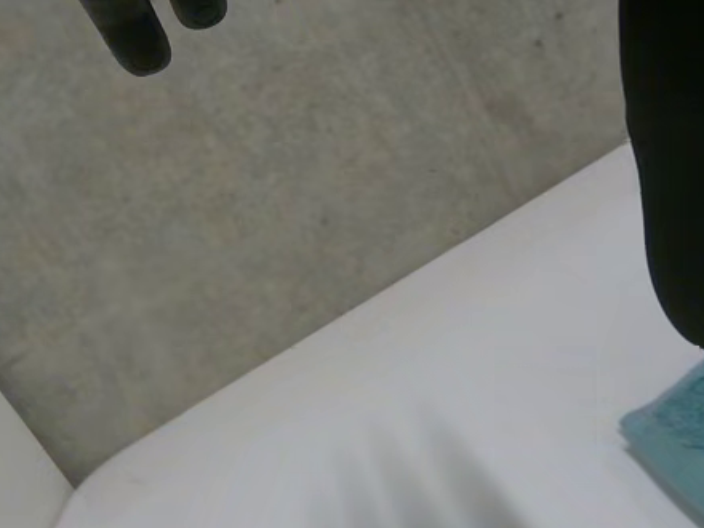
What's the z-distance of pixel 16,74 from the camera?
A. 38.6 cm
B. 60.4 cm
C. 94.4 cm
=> B.
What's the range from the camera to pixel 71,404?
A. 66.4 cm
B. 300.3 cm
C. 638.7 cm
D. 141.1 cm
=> A.
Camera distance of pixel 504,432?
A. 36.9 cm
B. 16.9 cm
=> A.
